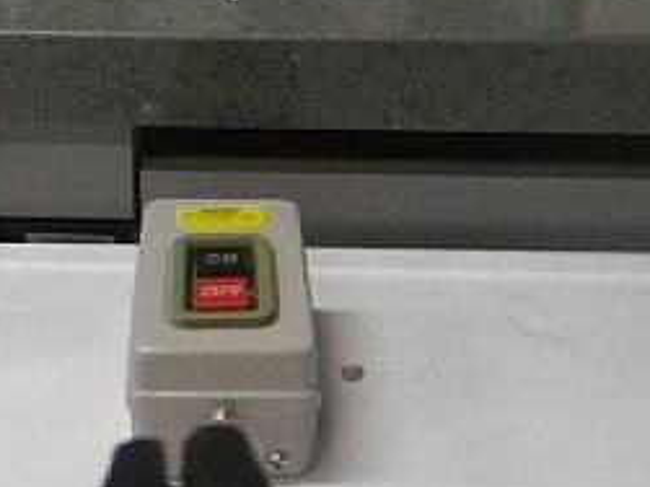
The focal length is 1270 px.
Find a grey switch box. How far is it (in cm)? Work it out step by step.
Location: (224, 353)
Edges: (130, 338), (314, 338)
Span in pixels = 314 - 130 = 184 px
True span ≈ 5.5 cm
Depth = focal length * true span / span in pixels = 1270 * 5.5 / 184 = 38.0 cm
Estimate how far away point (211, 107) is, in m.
0.500
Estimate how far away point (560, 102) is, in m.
0.489
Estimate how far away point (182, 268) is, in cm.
41.6
